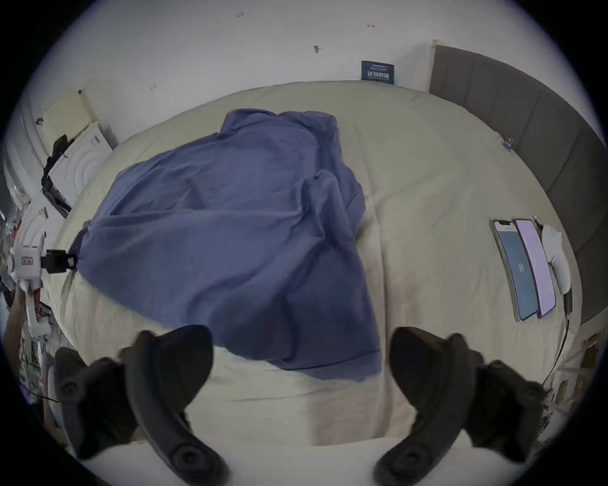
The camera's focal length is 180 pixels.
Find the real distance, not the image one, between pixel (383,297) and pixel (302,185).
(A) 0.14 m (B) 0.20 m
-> (A)
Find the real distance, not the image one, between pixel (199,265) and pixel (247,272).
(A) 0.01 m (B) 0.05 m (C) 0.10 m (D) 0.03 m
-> (B)
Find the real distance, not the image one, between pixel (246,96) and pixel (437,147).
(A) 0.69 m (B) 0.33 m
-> (A)
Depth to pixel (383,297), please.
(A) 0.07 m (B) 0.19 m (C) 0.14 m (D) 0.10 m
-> (C)
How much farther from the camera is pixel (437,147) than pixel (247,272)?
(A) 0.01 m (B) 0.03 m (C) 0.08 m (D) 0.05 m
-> (C)
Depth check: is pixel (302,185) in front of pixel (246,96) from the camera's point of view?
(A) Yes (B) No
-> (A)
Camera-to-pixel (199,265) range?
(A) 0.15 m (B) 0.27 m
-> (A)
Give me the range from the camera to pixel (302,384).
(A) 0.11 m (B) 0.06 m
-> (A)
